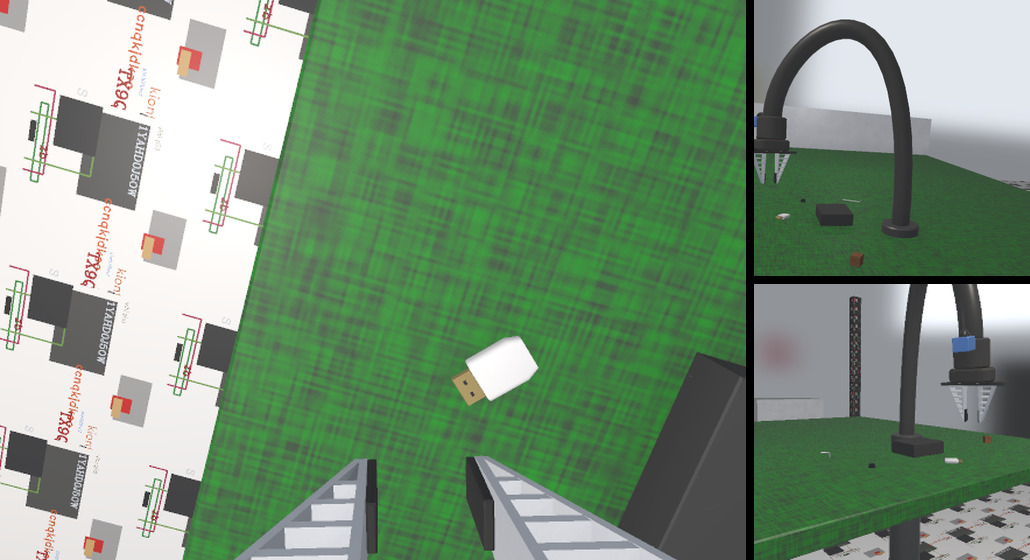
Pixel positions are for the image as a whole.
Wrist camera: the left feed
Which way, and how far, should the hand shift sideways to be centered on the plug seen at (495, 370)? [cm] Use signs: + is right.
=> 3.8
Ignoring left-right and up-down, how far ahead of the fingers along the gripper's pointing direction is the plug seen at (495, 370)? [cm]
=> 7.7
